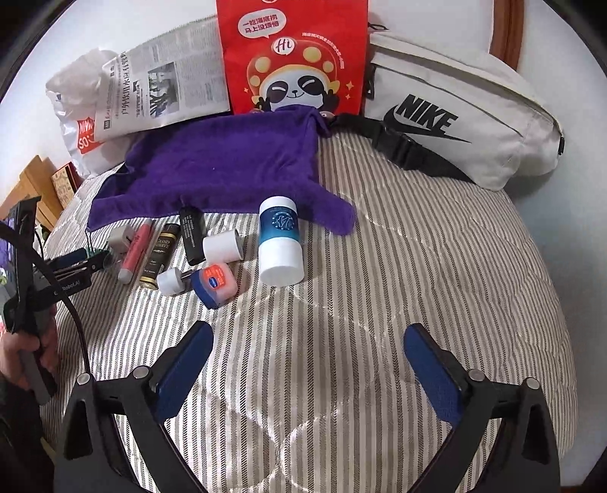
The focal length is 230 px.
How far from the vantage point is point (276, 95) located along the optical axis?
315mm

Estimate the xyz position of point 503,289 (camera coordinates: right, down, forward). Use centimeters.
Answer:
(20.8, 3.5, 18.2)

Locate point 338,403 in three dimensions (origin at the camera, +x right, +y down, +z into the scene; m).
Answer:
(0.021, 0.103, 0.140)

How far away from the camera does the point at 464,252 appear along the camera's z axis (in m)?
0.210

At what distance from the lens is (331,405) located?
139 millimetres

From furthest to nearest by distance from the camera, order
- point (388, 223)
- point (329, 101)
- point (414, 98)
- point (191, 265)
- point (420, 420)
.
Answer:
point (329, 101), point (414, 98), point (388, 223), point (191, 265), point (420, 420)

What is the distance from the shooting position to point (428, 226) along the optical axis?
0.230 metres

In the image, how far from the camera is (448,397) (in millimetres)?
61

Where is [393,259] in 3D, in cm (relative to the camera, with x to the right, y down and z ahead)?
(7.9, 0.3, 20.7)

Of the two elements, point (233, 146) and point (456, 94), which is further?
point (233, 146)

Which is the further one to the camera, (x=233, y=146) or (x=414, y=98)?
(x=233, y=146)

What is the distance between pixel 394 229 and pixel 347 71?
0.270m

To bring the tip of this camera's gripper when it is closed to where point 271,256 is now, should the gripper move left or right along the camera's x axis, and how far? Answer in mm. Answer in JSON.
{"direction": "left", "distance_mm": 28}

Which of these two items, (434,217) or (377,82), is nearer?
(434,217)

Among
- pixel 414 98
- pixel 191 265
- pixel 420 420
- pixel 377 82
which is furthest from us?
pixel 377 82

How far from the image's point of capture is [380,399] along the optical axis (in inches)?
5.48

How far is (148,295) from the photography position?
7.52 inches

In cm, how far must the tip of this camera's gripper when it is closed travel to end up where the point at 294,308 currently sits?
5.6

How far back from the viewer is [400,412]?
0.432 ft

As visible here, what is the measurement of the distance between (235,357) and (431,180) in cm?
31.6

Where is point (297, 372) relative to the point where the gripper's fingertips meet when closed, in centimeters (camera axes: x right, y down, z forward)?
(-0.9, 4.7, 2.5)

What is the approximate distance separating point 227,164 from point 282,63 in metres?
0.189

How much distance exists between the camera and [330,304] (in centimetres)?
18.5

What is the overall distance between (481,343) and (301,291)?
17.0 cm

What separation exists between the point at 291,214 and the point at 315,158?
97 mm

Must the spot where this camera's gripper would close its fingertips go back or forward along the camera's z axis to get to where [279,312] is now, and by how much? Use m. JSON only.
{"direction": "forward", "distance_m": 0.053}

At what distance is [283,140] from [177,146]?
0.674ft
